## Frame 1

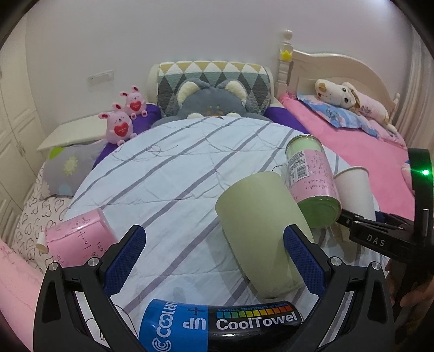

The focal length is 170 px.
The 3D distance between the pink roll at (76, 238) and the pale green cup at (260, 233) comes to 157 millimetres.
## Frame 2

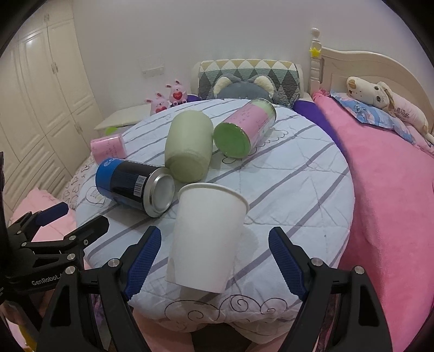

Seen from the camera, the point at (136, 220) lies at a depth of 207 millimetres.
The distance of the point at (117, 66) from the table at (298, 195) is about 1764 millimetres.
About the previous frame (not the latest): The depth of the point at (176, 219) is 190 millimetres.
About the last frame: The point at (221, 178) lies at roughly 243 millimetres from the camera.
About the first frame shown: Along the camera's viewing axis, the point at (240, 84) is 776 millimetres out.
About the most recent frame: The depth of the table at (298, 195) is 201 millimetres.
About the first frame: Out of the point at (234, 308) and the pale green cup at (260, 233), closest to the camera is the point at (234, 308).
